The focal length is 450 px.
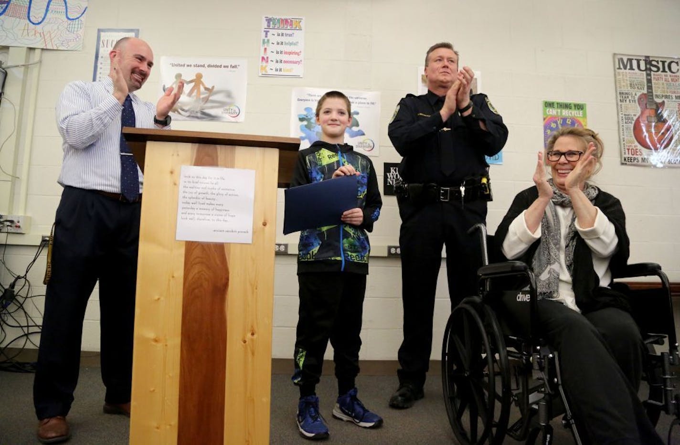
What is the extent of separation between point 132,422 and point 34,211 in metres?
2.35

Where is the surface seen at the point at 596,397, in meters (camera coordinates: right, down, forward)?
(0.68, 0.46, 1.20)

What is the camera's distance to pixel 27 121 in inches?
114

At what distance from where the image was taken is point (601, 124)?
317 centimetres

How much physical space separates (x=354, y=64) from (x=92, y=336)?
7.97 feet

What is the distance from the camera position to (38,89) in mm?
2938

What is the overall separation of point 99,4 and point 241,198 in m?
2.66

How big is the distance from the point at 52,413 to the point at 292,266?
1.50m

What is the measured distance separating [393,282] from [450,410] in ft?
4.07

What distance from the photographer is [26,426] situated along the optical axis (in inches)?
70.6

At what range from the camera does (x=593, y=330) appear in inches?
53.5

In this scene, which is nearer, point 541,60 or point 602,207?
point 602,207

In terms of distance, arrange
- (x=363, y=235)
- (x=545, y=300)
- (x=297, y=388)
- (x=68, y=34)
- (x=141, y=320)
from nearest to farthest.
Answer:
1. (x=141, y=320)
2. (x=545, y=300)
3. (x=363, y=235)
4. (x=297, y=388)
5. (x=68, y=34)

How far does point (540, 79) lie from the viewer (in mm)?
3152

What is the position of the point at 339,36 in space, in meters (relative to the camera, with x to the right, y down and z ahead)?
(0.00, -1.26, 3.06)

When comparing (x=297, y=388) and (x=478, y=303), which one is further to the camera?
(x=297, y=388)

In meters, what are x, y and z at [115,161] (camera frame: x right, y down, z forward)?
(-0.92, -0.25, 1.85)

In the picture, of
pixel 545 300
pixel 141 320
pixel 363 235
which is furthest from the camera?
pixel 363 235

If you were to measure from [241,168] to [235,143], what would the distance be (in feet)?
0.23

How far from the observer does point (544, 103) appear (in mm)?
3135

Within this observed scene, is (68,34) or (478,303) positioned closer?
(478,303)

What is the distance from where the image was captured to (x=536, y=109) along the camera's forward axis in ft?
10.3

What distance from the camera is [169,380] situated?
111 cm
